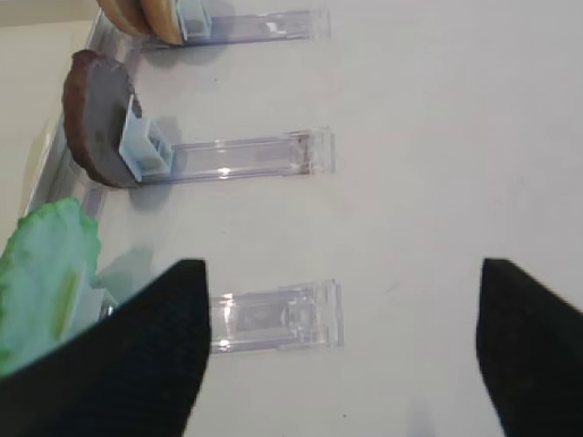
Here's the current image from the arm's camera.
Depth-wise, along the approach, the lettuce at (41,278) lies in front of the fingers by 139 mm.
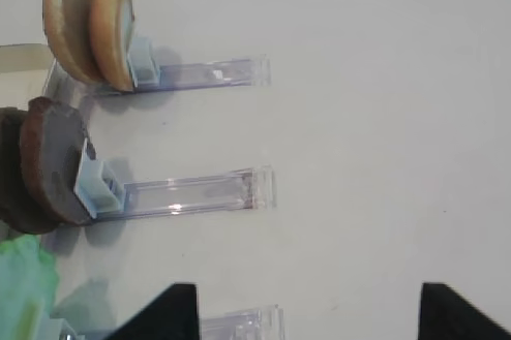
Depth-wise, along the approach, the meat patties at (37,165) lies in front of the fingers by 202 mm.
